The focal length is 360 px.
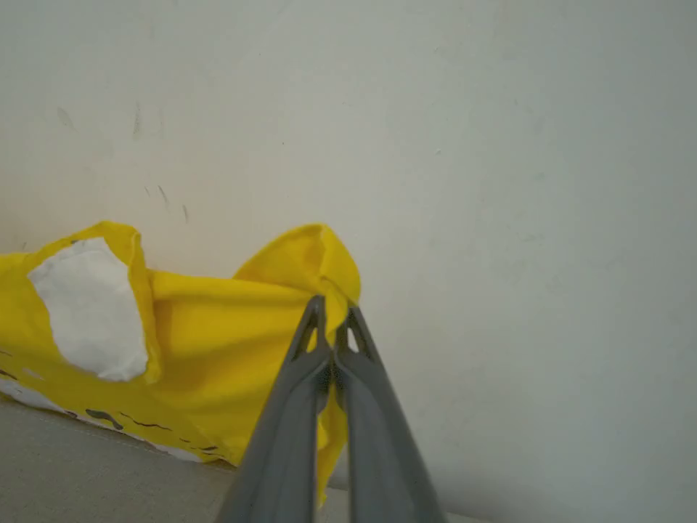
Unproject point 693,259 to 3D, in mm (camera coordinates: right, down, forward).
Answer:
(263, -1, 274)

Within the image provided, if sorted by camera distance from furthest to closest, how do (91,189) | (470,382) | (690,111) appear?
(470,382)
(91,189)
(690,111)

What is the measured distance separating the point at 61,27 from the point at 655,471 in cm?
68.8

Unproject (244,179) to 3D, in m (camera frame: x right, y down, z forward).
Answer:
(-0.081, -0.063, 0.274)

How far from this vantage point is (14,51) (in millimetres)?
243

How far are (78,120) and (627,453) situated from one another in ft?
1.98

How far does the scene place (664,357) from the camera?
12.51 inches

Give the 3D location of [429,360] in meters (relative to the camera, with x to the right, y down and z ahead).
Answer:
(0.076, 0.094, 0.342)

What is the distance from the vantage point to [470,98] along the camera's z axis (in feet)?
0.77

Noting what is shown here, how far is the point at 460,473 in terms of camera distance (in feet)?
1.36

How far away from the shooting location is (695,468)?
384mm

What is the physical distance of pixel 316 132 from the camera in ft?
0.83

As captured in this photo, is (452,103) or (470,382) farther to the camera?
(470,382)

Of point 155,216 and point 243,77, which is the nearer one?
point 243,77

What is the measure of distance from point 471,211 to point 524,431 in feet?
0.83

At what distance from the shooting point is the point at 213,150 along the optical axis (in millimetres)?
265

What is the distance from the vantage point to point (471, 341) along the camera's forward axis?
32.7cm

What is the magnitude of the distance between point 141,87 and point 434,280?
0.27m

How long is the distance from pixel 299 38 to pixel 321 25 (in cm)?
1.6

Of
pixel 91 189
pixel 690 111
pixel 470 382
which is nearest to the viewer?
pixel 690 111

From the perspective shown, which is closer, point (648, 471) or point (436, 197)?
point (436, 197)

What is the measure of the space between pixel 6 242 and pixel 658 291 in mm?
584

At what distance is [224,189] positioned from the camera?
0.28 metres
